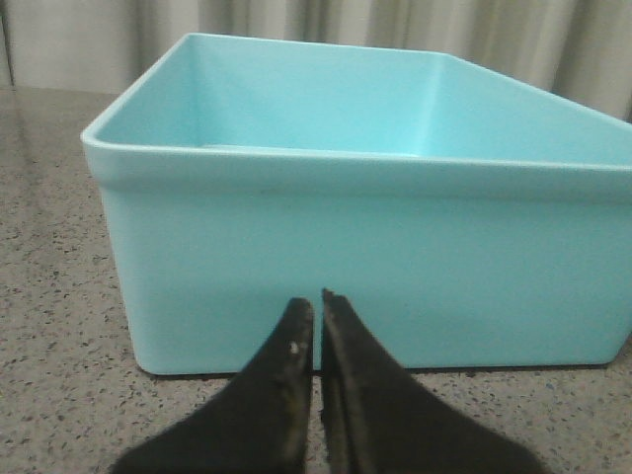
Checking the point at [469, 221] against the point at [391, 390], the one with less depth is the point at [391, 390].
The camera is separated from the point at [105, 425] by 181 mm.
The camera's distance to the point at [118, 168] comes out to 152 mm.
